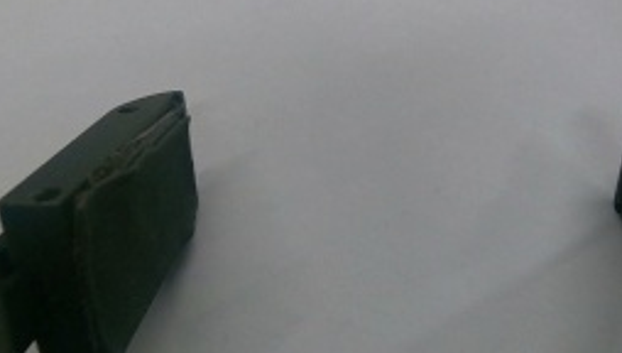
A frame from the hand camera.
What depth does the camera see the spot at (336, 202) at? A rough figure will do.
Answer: Somewhere near 0.10 m.
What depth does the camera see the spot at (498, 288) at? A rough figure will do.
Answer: Somewhere near 0.09 m.
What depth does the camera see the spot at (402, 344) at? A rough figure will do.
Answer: Somewhere near 0.09 m.
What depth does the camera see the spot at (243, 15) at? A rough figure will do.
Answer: Somewhere near 0.12 m.
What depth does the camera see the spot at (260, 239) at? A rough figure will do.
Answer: Somewhere near 0.10 m.
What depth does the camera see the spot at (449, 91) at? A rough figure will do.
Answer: Somewhere near 0.12 m.
